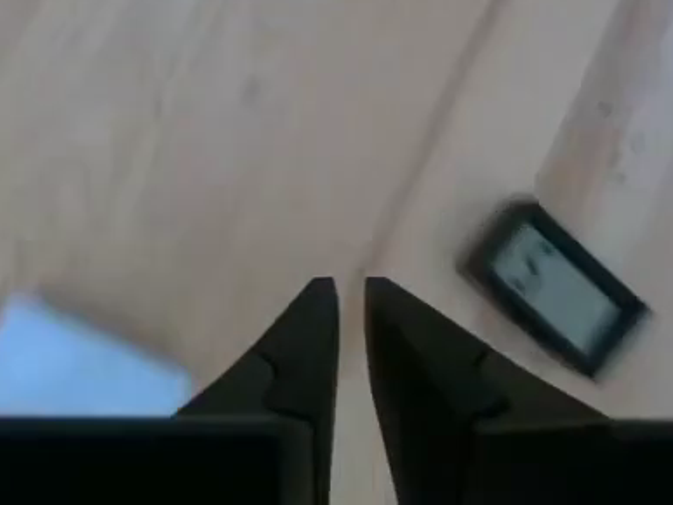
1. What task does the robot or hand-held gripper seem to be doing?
The gripper seems to be moving over the surface, perhaps to pick up one of the objects there.
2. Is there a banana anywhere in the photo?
No, there is no banana in the photo.
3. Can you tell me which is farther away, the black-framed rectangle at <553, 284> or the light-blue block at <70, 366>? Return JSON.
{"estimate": "black-framed rectangle"}
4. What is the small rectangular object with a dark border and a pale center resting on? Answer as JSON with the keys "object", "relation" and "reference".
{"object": "dark-bordered rectangular object", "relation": "on", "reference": "wooden surface"}
